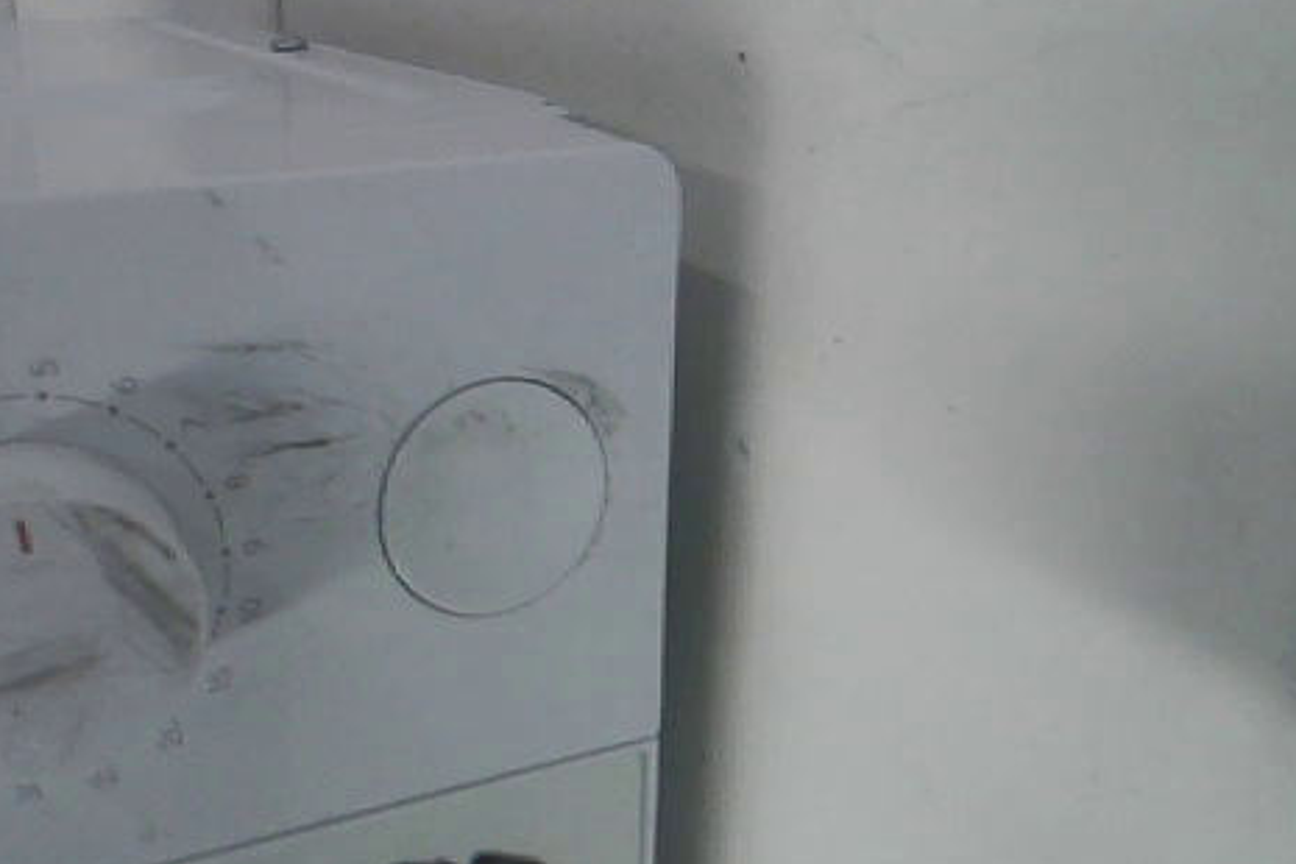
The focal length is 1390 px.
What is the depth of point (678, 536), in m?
0.24
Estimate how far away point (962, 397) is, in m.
0.17
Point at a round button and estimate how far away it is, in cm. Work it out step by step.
Location: (497, 475)
Endpoints: (493, 383), (493, 614)
Size in pixels = 614 - 383 = 231 px
Physical size ≈ 3.4 cm
Depth = focal length × physical size / size in pixels = 1390 × 3.4 / 231 = 20.5 cm
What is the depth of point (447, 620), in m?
0.20
